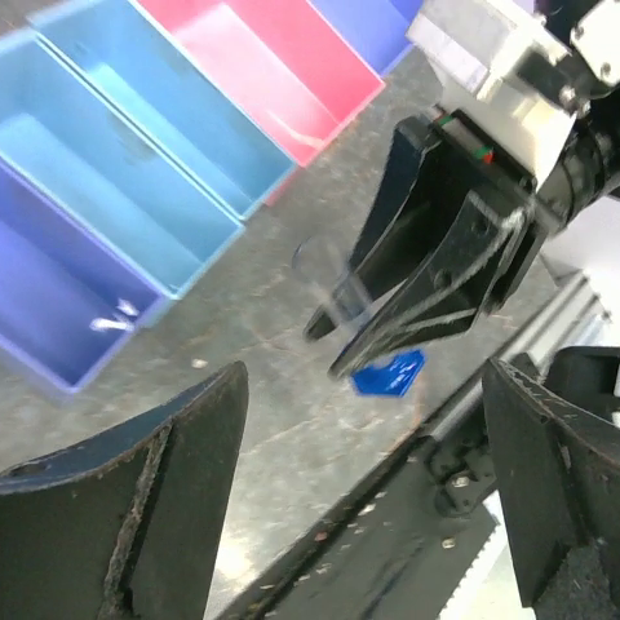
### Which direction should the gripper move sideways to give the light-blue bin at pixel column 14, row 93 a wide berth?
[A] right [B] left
[A]

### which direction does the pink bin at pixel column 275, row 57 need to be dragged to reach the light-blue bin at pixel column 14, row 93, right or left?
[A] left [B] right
[A]

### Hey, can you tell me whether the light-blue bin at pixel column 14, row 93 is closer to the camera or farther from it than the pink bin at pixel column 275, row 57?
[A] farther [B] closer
[B]

